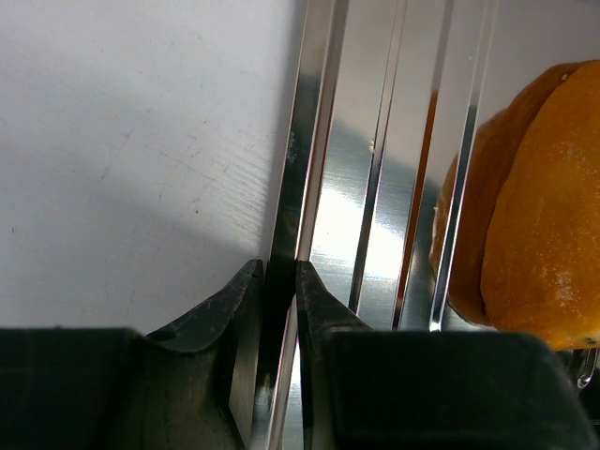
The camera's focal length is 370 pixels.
- Which one's nearer, the spot at pixel (x=92, y=300) or the spot at pixel (x=512, y=35)?
= spot at pixel (x=92, y=300)
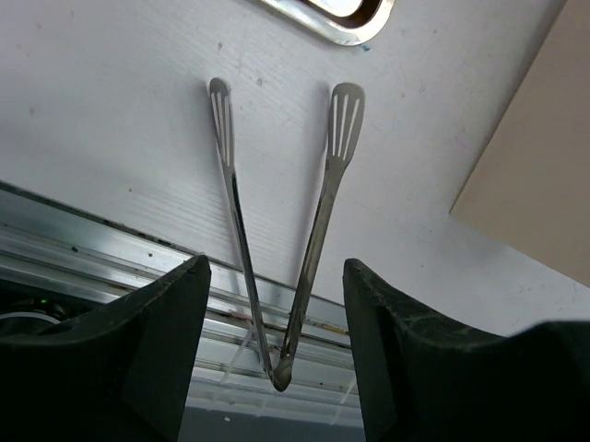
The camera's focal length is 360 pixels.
- Which one's nearer, the spot at pixel (x=17, y=95) or the spot at pixel (x=76, y=407)?
= spot at pixel (x=76, y=407)
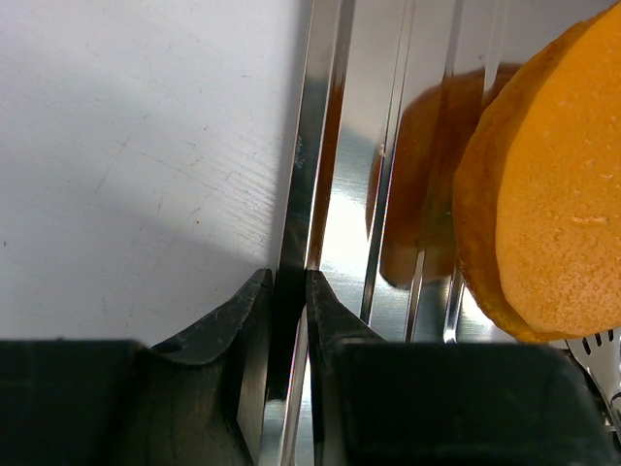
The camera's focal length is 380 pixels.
- Which one's nearer, the spot at pixel (x=323, y=254) or the spot at pixel (x=560, y=308)?
= spot at pixel (x=560, y=308)
